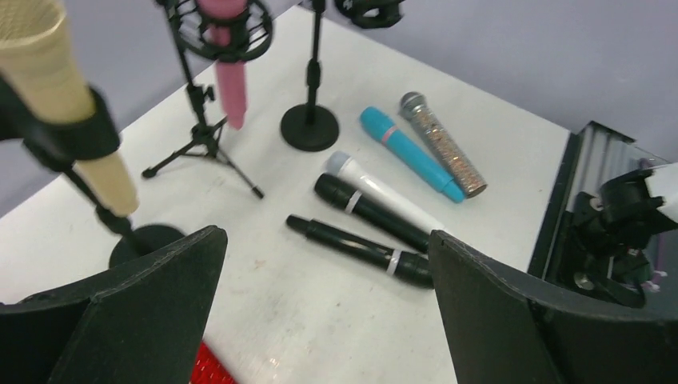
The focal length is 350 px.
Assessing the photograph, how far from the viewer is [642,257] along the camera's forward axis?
56.7 centimetres

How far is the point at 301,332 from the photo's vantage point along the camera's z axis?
46.0cm

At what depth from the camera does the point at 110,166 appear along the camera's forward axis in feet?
0.928

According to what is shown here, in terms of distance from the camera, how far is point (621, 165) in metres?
0.680

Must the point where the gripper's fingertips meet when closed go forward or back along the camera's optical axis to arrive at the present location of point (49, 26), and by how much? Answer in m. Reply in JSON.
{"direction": "forward", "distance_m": 0.033}

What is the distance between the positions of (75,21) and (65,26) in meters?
0.366

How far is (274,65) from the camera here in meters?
0.731

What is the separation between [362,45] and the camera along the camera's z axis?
0.798m

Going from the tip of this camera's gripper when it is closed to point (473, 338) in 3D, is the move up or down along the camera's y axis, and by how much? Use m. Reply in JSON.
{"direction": "down", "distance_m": 0.024}

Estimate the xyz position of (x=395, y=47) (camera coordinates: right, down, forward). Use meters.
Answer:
(0.143, -0.366, 0.849)

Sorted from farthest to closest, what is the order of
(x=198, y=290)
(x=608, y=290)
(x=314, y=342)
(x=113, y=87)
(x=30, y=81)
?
(x=113, y=87)
(x=608, y=290)
(x=314, y=342)
(x=30, y=81)
(x=198, y=290)

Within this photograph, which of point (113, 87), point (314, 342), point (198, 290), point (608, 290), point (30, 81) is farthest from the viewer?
point (113, 87)

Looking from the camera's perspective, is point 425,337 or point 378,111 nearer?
point 425,337

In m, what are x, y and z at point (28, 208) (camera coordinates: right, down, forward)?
(-0.461, 0.018, 0.510)

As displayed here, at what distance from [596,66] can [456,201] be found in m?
0.396

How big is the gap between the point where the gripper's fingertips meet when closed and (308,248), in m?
0.380

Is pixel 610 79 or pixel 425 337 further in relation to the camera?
pixel 610 79

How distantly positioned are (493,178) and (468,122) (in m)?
0.137

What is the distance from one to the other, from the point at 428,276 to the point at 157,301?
1.422ft

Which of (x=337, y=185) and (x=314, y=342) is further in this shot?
(x=337, y=185)

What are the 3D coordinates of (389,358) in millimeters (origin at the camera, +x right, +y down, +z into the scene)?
(69, 213, 454)

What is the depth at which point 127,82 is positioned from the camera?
57.9 centimetres

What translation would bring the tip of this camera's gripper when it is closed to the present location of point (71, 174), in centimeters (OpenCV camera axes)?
(-23.0, -3.7, 15.3)

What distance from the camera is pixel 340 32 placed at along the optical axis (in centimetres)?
81.5

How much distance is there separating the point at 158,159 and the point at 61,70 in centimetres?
40.3

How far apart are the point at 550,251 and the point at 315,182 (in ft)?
1.312

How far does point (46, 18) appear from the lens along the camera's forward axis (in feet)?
0.592
